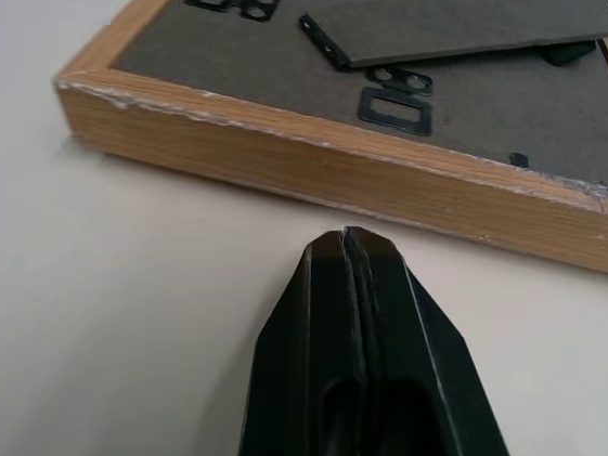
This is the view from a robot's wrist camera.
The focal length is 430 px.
> Guess how far the spot at pixel <156, 372> is from the lens.
[1] 89 millimetres
[2] 163 millimetres
[3] 49 millimetres
1
> Which has more distance from the camera: the hinged easel stand at pixel <465, 23> or the spot at pixel <205, 455>?
[1] the hinged easel stand at pixel <465, 23>
[2] the spot at pixel <205, 455>
1
> Depth comparison between the spot at pixel <377, 326> and the spot at pixel <570, 35>: which is farther?
[1] the spot at pixel <570, 35>
[2] the spot at pixel <377, 326>
1
